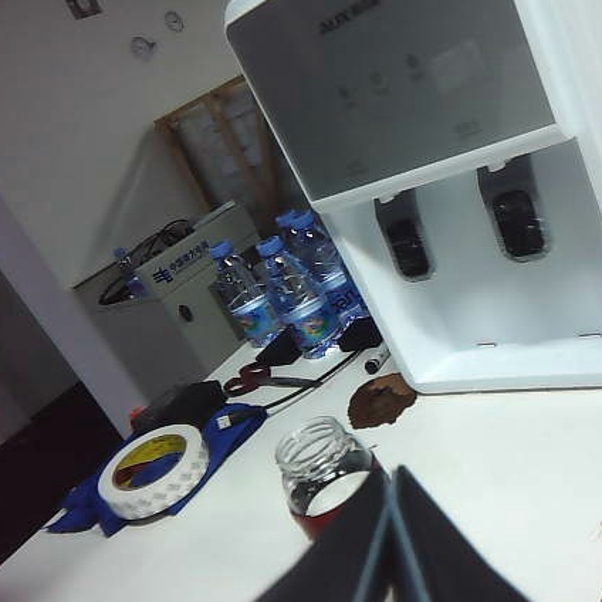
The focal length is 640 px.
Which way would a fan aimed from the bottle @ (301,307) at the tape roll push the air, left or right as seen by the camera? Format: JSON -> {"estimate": "left"}
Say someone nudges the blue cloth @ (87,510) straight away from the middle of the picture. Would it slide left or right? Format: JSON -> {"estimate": "left"}
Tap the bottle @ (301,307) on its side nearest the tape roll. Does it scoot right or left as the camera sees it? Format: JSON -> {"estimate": "right"}
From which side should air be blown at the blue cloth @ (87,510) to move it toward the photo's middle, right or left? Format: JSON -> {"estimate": "left"}
